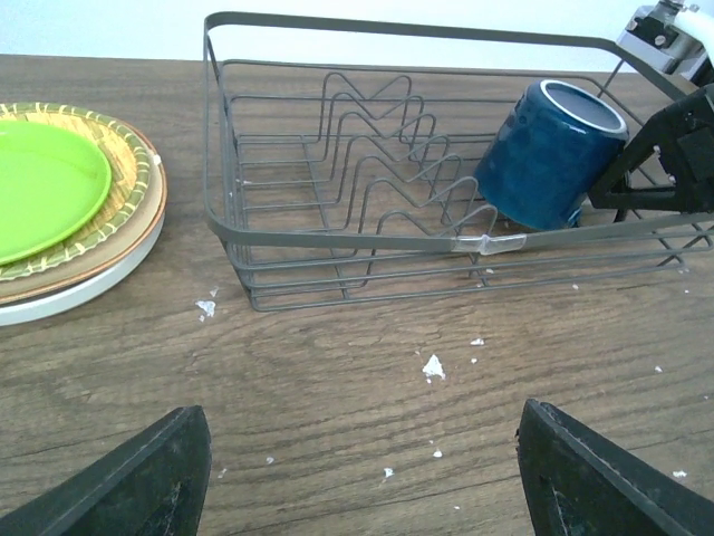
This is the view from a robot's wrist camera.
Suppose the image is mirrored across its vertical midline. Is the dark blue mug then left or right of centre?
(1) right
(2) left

(2)

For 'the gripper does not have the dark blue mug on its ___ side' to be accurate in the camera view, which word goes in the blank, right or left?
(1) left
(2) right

(1)

